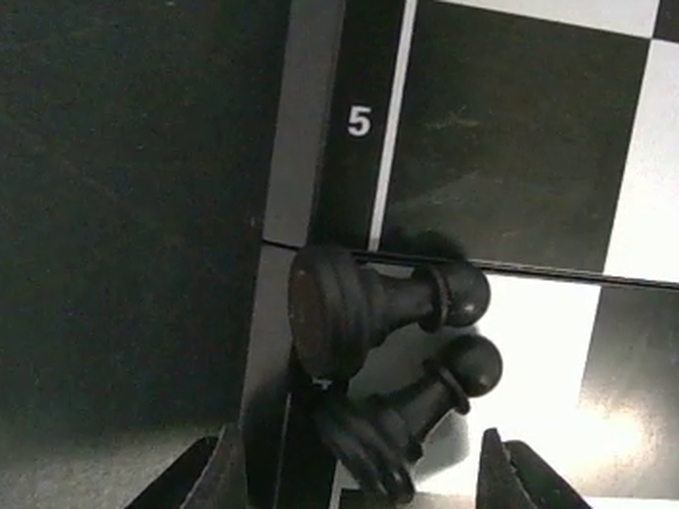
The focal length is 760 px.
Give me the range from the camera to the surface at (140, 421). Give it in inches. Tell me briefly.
Looks like 4.4 in.
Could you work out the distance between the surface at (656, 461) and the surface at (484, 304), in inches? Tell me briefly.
1.6 in or so.
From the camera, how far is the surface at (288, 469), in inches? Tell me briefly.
Roughly 4.0 in.
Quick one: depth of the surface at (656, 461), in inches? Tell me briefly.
4.3 in from the camera.
